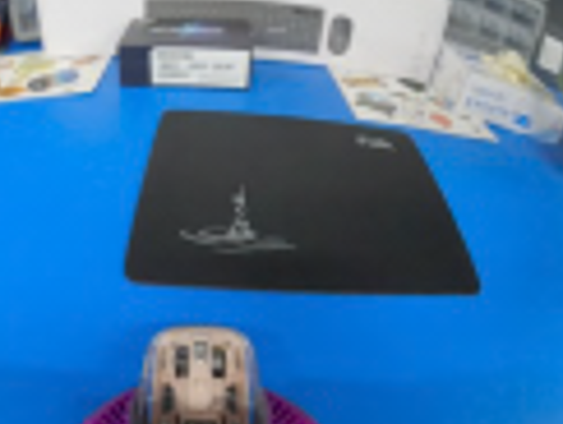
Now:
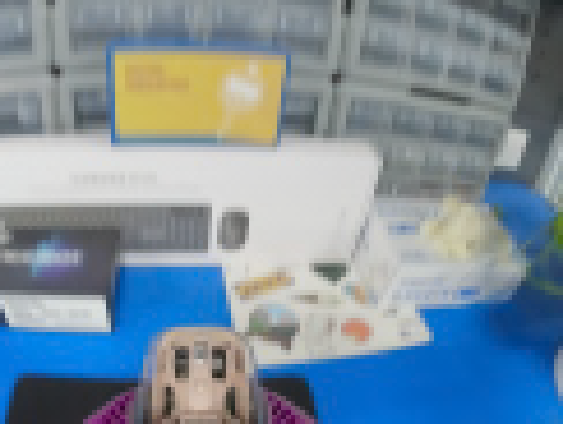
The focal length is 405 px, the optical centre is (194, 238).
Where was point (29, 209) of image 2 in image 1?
[174, 0]
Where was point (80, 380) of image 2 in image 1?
[225, 113]
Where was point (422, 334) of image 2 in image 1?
[491, 135]
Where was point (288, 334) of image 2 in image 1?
[389, 109]
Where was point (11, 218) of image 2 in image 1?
[155, 9]
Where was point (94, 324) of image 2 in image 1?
[233, 79]
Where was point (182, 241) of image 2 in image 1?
[299, 39]
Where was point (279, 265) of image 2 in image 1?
[373, 73]
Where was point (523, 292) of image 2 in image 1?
out of view
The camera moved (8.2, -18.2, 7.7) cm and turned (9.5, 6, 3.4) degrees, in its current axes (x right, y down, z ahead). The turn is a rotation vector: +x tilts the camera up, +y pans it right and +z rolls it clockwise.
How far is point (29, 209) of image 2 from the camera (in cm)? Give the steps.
In image 1: (174, 0)
Lens distortion: too large to triangulate
Depth by eye ≈ 39.2 cm
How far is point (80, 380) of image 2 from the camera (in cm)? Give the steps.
In image 1: (225, 113)
Lens distortion: too large to triangulate
Depth by eye ≈ 32.8 cm
